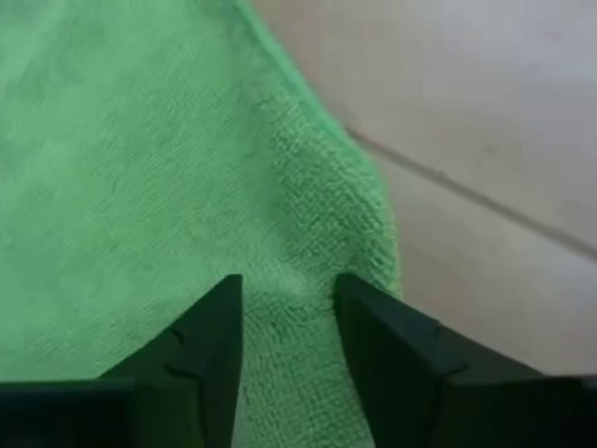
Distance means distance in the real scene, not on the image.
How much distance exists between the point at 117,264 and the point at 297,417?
76 mm

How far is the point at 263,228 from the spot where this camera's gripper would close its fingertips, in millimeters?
23

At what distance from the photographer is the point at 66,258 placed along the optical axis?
0.138 meters

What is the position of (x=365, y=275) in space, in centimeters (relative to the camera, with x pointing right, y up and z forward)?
(1.7, -1.4, 10.8)

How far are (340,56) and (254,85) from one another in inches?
1.05

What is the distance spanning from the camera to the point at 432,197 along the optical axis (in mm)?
107

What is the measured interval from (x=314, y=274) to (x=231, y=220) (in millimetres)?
30

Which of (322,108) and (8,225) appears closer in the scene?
(322,108)

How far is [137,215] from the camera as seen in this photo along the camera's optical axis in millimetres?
132

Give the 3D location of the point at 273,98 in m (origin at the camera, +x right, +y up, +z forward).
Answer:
(-0.008, 0.037, 0.120)

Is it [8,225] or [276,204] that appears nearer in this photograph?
[276,204]

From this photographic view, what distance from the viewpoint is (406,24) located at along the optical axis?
0.113m

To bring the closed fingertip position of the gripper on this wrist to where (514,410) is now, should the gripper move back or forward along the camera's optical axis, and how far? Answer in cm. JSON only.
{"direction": "back", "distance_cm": 6.2}

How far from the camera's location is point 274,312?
113mm

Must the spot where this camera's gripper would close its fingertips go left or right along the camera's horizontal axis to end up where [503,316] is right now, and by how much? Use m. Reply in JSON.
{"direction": "right", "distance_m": 0.048}

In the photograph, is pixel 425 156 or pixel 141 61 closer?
pixel 425 156

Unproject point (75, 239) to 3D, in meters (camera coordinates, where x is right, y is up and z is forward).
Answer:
(-0.080, -0.006, 0.137)

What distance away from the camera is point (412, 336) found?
0.240 ft

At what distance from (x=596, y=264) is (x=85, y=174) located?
152mm

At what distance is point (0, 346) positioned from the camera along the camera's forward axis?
14.2 centimetres

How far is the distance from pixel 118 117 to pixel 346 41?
8.1cm

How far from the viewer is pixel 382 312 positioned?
0.275 feet

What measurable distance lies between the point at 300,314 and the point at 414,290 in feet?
0.101

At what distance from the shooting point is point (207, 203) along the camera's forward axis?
12.6 cm

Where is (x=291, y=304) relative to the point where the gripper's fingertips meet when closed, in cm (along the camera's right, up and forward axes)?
(-0.3, -0.3, 0.3)
